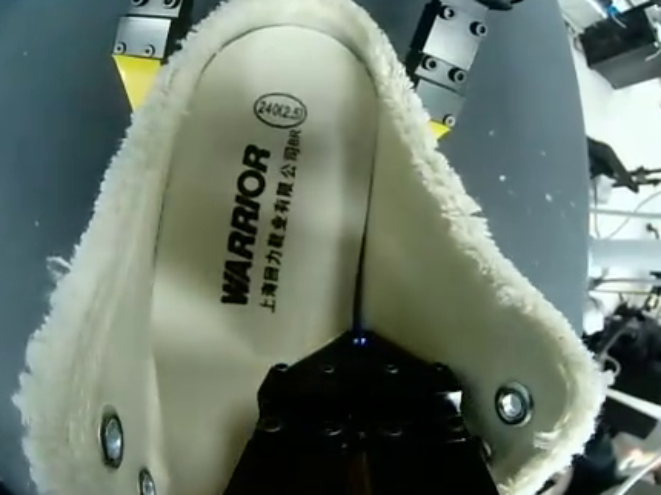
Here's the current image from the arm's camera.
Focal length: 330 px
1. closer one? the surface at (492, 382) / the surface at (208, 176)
surface at (492, 382)
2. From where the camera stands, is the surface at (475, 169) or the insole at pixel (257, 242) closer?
insole at pixel (257, 242)
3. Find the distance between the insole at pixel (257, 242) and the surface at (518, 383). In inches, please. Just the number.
3.2
